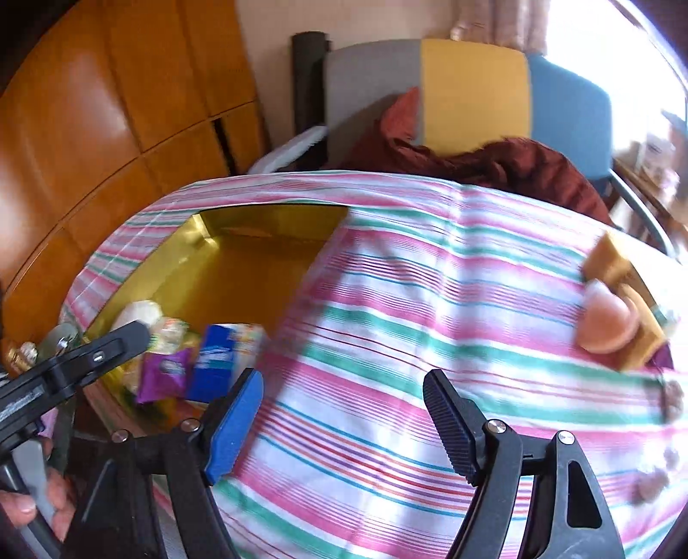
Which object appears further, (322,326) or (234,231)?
(234,231)

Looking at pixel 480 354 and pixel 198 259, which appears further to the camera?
pixel 198 259

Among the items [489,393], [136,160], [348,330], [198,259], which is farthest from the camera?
[136,160]

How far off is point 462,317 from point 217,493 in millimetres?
250

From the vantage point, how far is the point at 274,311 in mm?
255

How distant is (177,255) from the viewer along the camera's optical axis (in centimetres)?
34.2

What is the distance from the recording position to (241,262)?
12.57 inches

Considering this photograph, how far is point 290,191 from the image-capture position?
0.434m

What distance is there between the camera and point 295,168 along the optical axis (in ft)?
3.500

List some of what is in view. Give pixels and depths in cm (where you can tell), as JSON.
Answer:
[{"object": "rolled white towel", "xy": [137, 311], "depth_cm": 23.4}, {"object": "tan box", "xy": [619, 267]}, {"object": "purple packet", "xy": [165, 372], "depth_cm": 17.8}, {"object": "gold tin tray", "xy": [201, 240], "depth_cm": 37.7}, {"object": "blue tissue pack", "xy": [214, 361], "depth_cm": 18.3}]

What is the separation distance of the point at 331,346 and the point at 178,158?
104.7cm

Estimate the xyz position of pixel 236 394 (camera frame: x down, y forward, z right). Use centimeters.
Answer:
(3.7, 9.2, -4.1)

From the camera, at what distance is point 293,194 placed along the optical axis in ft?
1.389

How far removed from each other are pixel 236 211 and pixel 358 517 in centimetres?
37.6

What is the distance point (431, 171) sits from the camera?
1.865 ft

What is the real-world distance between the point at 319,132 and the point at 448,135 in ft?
1.542

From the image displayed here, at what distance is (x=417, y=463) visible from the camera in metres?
0.145

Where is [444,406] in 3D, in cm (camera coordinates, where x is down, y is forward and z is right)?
(4.0, 8.8, 3.8)
